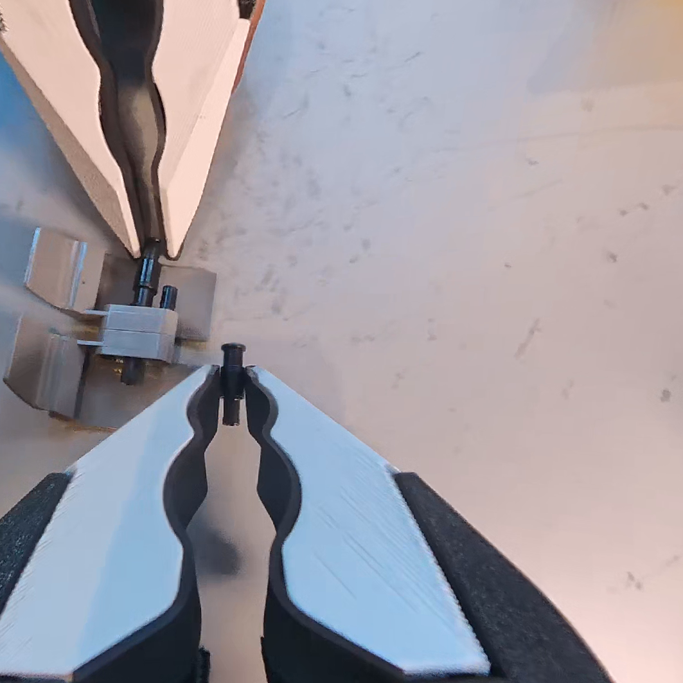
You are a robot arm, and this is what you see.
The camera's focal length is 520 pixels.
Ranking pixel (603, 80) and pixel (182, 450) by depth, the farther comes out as pixel (603, 80).
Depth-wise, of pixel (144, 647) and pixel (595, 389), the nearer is pixel (144, 647).
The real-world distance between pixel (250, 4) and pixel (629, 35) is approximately 19cm.
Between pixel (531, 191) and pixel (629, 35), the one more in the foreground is pixel (531, 191).
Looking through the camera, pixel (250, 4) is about 14cm away.
